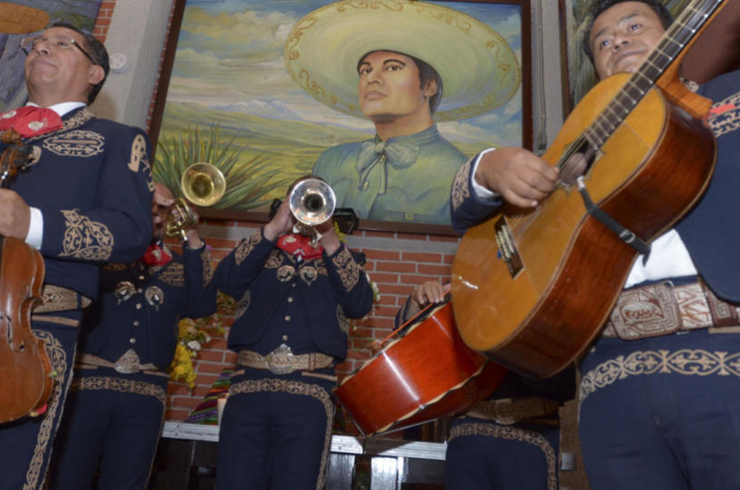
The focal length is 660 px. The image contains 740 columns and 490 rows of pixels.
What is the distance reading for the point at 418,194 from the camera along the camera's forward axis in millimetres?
5224

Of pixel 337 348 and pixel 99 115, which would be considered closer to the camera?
pixel 337 348

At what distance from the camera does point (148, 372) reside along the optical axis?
10.8 feet

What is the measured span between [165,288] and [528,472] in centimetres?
205

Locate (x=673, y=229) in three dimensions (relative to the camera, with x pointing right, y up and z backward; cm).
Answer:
(65, 3, -143)

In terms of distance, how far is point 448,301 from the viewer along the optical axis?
2.59 metres

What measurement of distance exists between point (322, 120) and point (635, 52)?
397 cm

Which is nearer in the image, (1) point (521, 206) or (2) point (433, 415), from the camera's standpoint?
(1) point (521, 206)

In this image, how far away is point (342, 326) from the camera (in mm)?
3328

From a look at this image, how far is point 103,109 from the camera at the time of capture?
5.33 meters

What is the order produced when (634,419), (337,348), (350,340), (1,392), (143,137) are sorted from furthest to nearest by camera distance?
(350,340) → (337,348) → (143,137) → (1,392) → (634,419)

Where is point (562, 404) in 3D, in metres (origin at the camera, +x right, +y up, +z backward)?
(0.79, -0.66, -2.75)

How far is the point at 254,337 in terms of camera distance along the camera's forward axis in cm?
313

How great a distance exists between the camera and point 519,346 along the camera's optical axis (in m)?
1.54

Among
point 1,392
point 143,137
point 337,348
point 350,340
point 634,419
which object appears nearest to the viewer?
point 634,419

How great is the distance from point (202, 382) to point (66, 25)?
10.1 feet

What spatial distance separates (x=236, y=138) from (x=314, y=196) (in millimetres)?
2427

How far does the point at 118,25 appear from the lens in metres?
5.69

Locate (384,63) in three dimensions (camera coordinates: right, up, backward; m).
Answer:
(0.12, 1.55, -5.58)

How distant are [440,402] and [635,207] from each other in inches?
49.6

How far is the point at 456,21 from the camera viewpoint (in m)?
5.74

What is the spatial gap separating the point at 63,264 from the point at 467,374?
1.40 metres

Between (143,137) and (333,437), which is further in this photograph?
(333,437)
